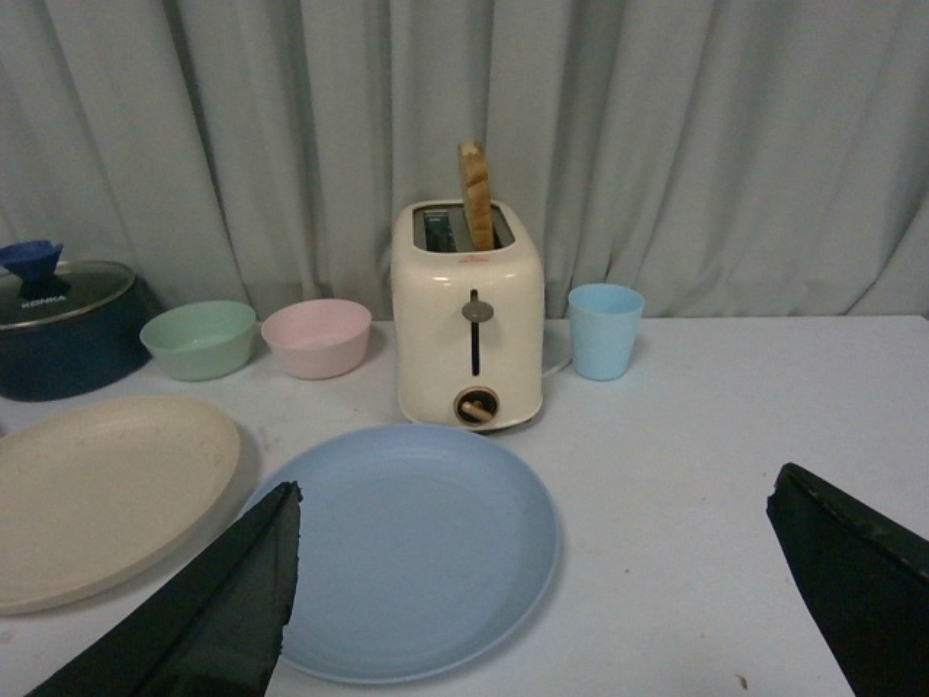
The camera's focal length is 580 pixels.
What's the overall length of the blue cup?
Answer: roughly 0.105 meters
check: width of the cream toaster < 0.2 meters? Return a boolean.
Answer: true
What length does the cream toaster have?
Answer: roughly 0.191 meters
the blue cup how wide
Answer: roughly 0.066 meters
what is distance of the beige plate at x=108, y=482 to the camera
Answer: roughly 0.484 meters
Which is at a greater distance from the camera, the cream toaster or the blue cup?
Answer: the blue cup
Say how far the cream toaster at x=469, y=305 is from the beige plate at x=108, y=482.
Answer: roughly 0.340 meters
